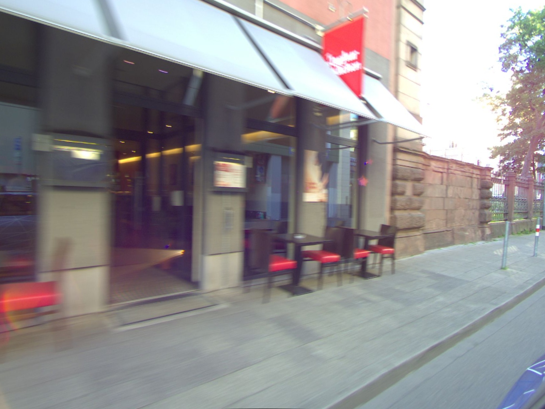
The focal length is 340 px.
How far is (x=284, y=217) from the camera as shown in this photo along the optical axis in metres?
6.48

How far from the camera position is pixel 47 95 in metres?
3.21

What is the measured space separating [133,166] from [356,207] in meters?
14.5

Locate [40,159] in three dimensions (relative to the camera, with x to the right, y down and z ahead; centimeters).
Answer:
(-227, -42, 327)

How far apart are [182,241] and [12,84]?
3.10 meters

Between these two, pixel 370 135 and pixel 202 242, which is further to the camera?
pixel 370 135

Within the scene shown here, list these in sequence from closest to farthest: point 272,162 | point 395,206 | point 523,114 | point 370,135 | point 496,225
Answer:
point 370,135
point 395,206
point 272,162
point 496,225
point 523,114

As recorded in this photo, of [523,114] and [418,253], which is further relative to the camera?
[523,114]

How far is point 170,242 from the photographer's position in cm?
622

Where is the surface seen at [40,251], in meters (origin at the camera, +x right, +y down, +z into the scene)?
(-2.26, 0.44, 3.26)

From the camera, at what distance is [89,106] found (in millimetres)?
3439

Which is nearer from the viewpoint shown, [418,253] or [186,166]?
[186,166]

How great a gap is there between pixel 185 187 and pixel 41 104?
97.9 inches

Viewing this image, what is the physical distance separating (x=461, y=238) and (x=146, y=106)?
979 cm

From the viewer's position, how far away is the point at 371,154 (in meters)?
6.81

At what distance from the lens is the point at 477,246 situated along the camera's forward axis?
9.80 m

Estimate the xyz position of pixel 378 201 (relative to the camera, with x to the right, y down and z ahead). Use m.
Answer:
(2.17, -0.05, 7.01)

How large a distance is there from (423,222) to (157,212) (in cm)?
627

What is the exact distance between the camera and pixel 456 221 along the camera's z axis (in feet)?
33.7

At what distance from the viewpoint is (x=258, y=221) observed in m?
5.54

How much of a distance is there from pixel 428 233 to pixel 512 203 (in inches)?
316

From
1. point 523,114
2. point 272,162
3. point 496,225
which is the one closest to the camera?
point 272,162

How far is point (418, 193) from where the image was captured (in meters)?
8.47
